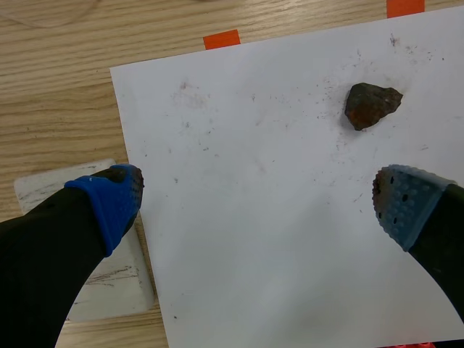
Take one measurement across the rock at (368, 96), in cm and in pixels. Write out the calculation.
Real span: about 2.2 cm
Edges: (360, 83), (382, 117)
Span in the image = sqrt((382 - 360)^2 + (117 - 83)^2) = 40 px
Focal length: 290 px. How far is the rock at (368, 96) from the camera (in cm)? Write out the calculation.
Depth = focal length * real span / span in the image = 290 * 2.2 / 40 = 15.9 cm
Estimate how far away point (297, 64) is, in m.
0.164
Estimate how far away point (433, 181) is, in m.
0.080
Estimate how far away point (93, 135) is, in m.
0.177
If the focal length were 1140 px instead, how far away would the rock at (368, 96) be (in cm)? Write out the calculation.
Depth = focal length * real span / span in the image = 1140 * 2.2 / 40 = 62.7 cm
